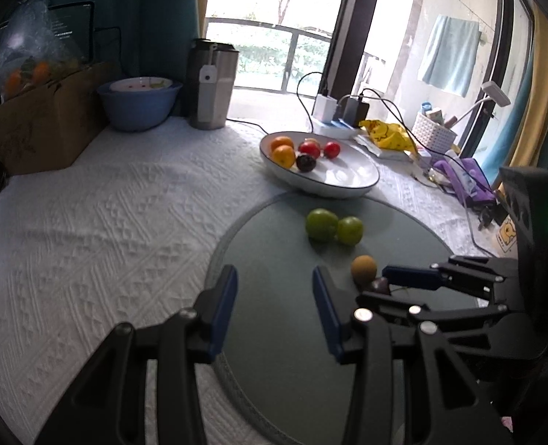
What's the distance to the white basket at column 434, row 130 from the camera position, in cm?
41.1 cm

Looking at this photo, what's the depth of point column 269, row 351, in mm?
134 mm

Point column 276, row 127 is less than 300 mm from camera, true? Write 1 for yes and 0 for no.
0

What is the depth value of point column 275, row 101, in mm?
1679 mm

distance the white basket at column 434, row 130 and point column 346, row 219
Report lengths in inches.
17.2 in

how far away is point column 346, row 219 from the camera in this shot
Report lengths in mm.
214 mm

